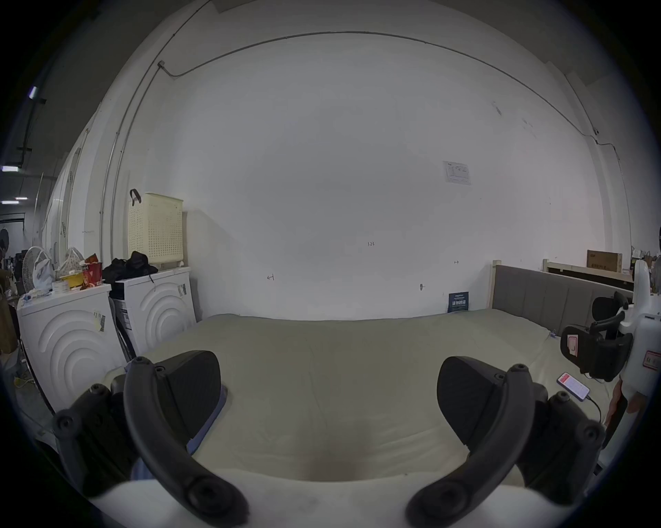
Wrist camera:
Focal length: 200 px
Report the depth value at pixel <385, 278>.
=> I'd say 1.175 meters.
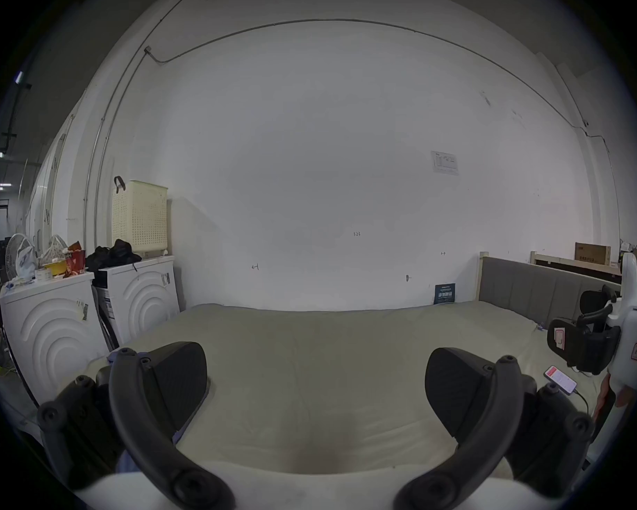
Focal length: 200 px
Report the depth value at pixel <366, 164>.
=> I'd say 1.123 meters.
